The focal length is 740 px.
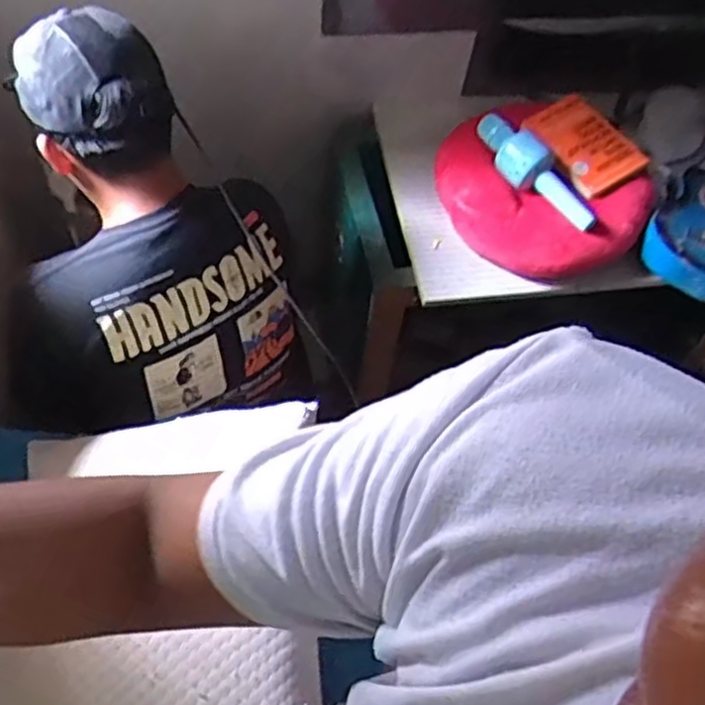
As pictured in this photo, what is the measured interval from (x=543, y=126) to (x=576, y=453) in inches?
43.56

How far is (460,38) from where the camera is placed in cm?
123.7

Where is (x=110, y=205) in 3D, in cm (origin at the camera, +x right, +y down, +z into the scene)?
(-33.5, -20.3, 102.8)

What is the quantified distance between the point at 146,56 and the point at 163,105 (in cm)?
6.1

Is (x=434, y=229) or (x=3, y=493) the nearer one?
(x=3, y=493)

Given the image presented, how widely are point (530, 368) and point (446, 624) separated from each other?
9.7cm

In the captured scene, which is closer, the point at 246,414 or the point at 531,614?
the point at 531,614

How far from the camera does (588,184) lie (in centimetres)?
123.3

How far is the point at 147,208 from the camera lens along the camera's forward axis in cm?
103.3

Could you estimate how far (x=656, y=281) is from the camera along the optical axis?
4.166ft

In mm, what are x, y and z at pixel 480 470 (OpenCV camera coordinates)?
(45, 41, 259)

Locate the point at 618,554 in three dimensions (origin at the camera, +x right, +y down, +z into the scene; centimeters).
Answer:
(8.2, 6.2, 22.9)

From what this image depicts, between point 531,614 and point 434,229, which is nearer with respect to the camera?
point 531,614

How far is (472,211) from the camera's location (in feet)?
3.981

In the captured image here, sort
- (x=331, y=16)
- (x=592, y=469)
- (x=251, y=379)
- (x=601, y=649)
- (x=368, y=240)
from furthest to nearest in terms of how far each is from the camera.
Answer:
(x=331, y=16)
(x=368, y=240)
(x=251, y=379)
(x=592, y=469)
(x=601, y=649)

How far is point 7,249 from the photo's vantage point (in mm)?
1291

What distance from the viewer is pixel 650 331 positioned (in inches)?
54.91

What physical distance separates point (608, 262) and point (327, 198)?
1.674 ft

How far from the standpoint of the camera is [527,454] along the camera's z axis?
0.824 feet

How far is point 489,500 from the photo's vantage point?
0.833 feet

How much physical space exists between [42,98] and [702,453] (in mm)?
918

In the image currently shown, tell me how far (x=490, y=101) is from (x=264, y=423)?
86.7cm

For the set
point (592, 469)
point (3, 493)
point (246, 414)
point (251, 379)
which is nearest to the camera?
point (592, 469)
